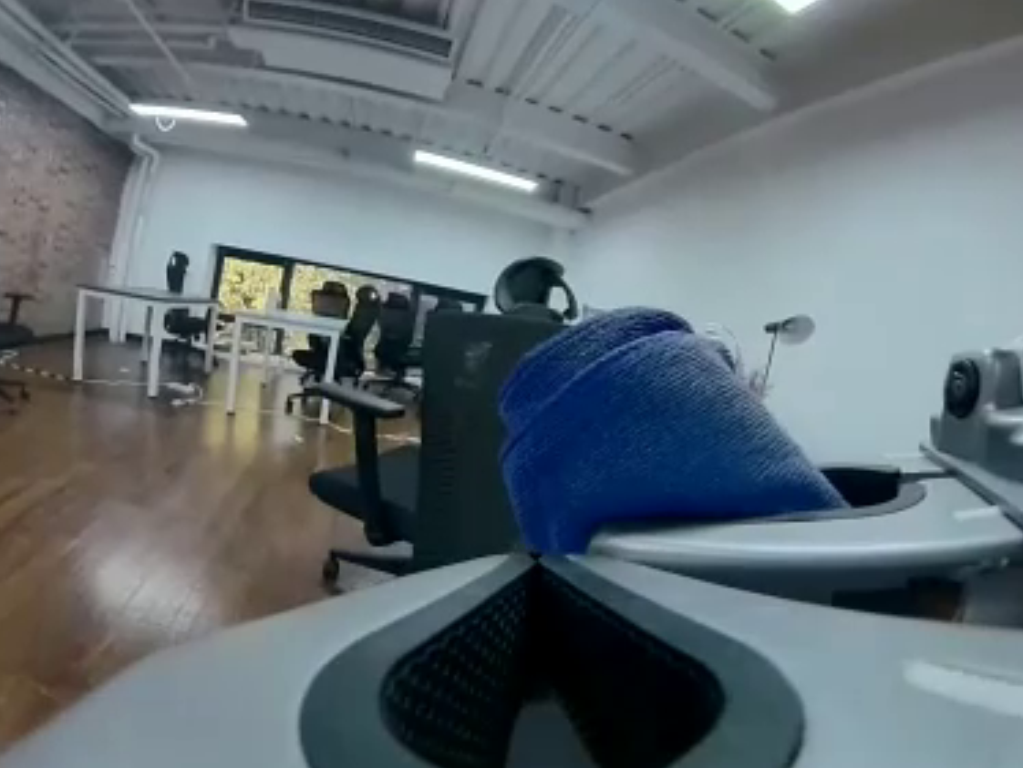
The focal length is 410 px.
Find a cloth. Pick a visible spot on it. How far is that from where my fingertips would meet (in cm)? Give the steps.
Where the fingertips would meet: at (553, 547), depth ≈ 11.0 cm
Cloth: at (641, 435), depth ≈ 10.6 cm
Forward = object depth - fingertip depth = 10.6 - 11.0 = -0.4 cm
Right of the fingertips ≈ 2.3 cm
Down from the fingertips ≈ -3.3 cm
Total distance = √(forward² + right² + down²) = √((-0.4)² + 2.3² + (-3.3)²) = 4.0 cm
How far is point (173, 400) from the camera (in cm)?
256.9
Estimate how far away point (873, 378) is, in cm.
164.5
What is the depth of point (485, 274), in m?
5.145
